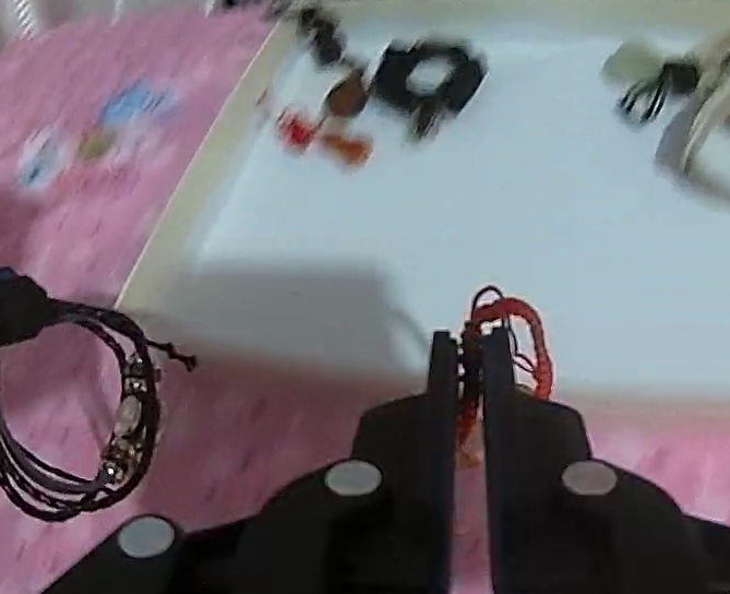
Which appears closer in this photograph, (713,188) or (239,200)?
(713,188)

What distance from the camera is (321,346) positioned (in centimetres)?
28.6

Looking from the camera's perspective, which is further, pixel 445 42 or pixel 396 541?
pixel 445 42

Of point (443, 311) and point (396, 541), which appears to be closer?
point (396, 541)

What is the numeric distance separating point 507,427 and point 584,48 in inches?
12.60

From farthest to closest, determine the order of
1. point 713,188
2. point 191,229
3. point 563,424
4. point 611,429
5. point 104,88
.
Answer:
point 104,88
point 191,229
point 713,188
point 611,429
point 563,424

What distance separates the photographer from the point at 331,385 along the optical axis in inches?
10.00

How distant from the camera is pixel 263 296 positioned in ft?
1.011

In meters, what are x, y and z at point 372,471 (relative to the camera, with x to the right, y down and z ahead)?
(0.001, 0.023, 0.086)

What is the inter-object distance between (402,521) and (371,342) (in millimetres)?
199

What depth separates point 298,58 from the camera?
0.400m

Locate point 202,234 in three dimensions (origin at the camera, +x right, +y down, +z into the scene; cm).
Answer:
(-8.2, -2.9, 33.2)

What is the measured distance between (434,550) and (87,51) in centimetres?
52.4

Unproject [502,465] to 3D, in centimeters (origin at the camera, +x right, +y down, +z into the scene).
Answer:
(1.8, 2.3, 8.8)

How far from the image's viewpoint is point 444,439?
0.313ft

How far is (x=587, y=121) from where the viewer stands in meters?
0.321

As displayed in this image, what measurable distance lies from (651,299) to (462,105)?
148 millimetres

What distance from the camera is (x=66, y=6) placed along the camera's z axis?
0.634 meters

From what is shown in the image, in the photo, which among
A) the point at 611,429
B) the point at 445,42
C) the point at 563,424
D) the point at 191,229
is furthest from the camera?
the point at 445,42

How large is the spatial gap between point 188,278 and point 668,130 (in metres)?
0.250

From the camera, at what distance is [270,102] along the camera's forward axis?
37.8 cm

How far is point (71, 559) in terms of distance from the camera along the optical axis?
25.4 cm

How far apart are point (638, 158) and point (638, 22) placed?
0.096 m
